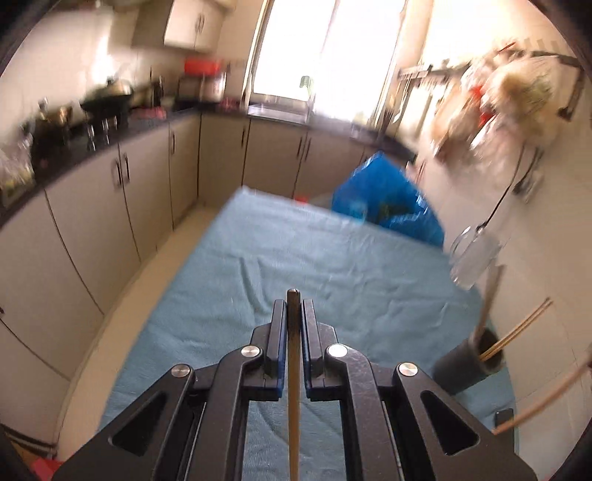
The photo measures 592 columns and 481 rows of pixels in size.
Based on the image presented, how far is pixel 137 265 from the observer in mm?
1055

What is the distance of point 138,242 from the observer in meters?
1.015

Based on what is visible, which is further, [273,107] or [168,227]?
[273,107]

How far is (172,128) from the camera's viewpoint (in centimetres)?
99.5

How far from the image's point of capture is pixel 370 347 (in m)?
0.304

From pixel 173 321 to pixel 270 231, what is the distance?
0.860 feet

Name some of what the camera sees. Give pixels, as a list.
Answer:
- chopstick [293, 389]

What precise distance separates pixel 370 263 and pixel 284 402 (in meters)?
0.325

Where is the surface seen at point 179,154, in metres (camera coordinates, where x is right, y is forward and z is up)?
(-0.697, 1.173, 0.564)

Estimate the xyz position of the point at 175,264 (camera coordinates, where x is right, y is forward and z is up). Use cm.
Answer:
(-70.8, 122.7, -9.9)

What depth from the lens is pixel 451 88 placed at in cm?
75.3

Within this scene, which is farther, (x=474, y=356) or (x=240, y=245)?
(x=240, y=245)

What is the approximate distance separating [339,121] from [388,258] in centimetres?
134.2

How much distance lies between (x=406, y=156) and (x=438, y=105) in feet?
1.392

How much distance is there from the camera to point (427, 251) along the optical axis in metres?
0.557

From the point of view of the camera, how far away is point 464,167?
74.5 centimetres

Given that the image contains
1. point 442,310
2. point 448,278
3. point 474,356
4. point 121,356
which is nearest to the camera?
point 474,356

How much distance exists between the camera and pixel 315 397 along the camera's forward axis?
6.6 cm
